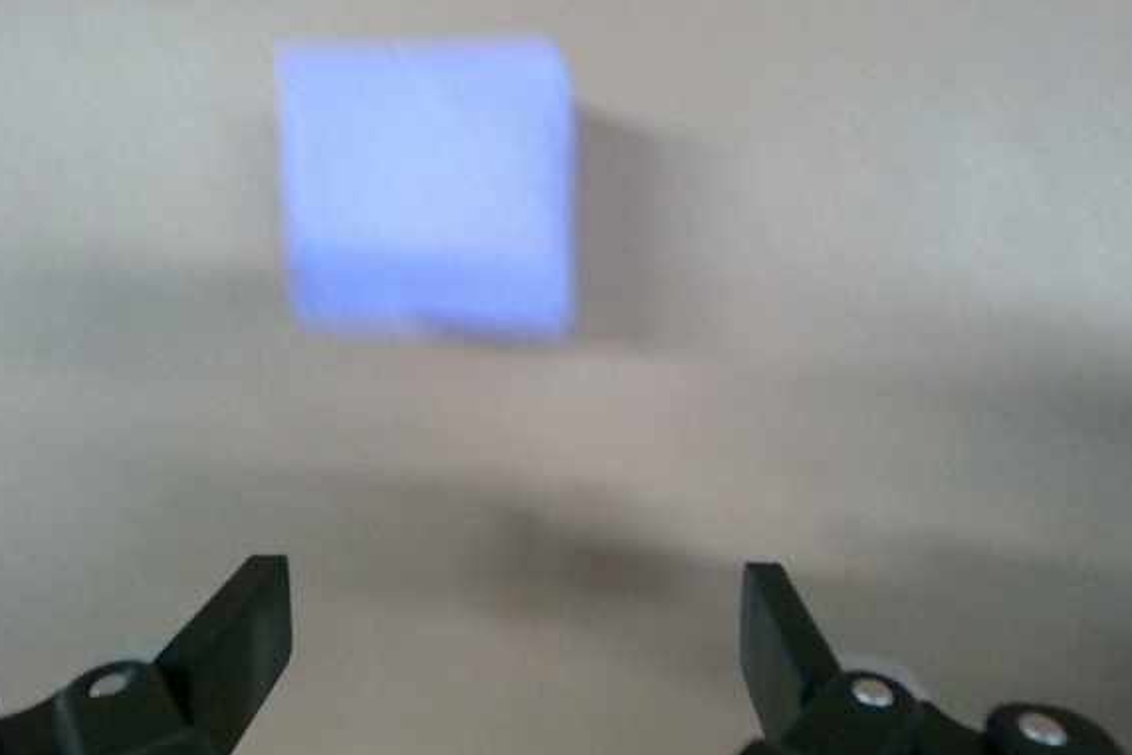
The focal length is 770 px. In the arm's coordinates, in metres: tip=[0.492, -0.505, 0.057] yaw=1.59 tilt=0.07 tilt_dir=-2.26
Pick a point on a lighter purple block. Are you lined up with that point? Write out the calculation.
Lighter purple block: pixel (429, 185)
Spot straight below the gripper: (542, 510)
Gap right in the picture ≈ -0.018 m
Gap up in the picture ≈ 0.089 m
Picture right, in the arm's axes = (cos(yaw), sin(yaw)) = (cos(1.59), sin(1.59)) = (-0.019, 1.000)
Picture up, in the arm's axes = (-sin(yaw), cos(yaw)) = (-1.000, -0.019)
Move = gap right · picture right + gap up · picture up = -0.018 · (-0.019, 1.000) + 0.089 · (-1.000, -0.019) = (-0.089, -0.020) m
New position = tip + move = (0.492, -0.505) + (-0.089, -0.020) = (0.403, -0.525) m
Length of the move = √((-0.089)² + (-0.020)²) = 0.091 m
Lined up (within 0.02 m)? 0.091 ≥ 0.02, so no
